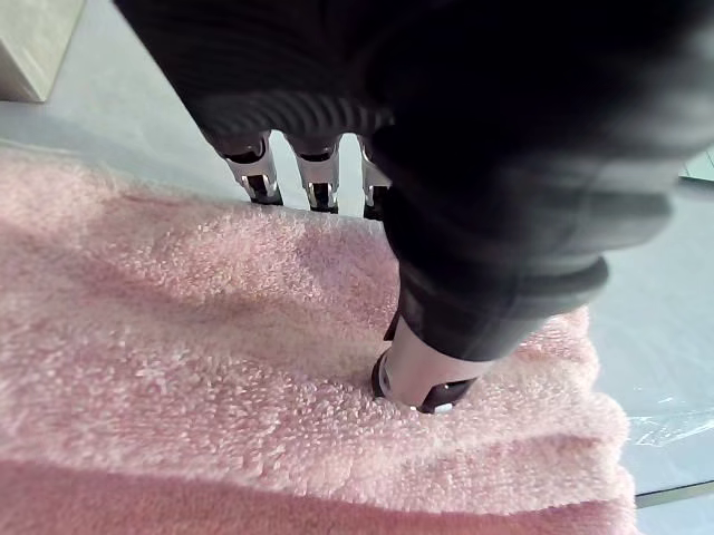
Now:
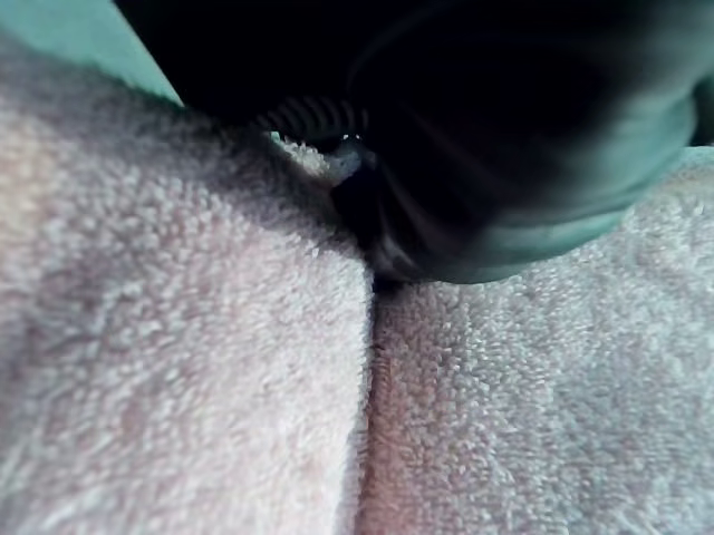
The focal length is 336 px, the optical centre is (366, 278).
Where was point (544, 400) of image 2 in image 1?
out of view
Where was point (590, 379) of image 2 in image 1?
out of view
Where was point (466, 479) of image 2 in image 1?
out of view
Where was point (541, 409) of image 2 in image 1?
out of view
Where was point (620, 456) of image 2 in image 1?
out of view
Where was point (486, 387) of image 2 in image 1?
out of view
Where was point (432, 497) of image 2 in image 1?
out of view
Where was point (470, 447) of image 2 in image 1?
out of view
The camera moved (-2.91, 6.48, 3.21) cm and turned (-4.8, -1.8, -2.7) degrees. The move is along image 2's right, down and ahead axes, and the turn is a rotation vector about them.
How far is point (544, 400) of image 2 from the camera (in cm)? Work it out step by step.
Match in image 1: out of view, so can't triangulate
Estimated depth: about 7.8 cm
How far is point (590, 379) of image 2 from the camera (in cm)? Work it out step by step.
Match in image 1: out of view, so can't triangulate
Estimated depth: about 8.0 cm
